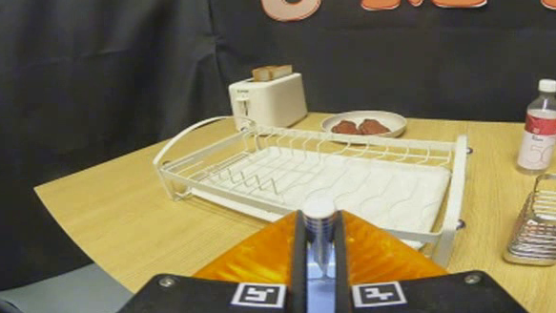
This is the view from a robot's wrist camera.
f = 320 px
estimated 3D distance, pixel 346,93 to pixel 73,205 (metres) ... 0.798
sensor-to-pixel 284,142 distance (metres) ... 0.675
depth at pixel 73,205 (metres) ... 0.468
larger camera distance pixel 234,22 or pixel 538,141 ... pixel 234,22
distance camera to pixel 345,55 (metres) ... 0.827
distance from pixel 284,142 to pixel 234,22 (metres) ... 0.702
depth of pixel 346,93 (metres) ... 0.892
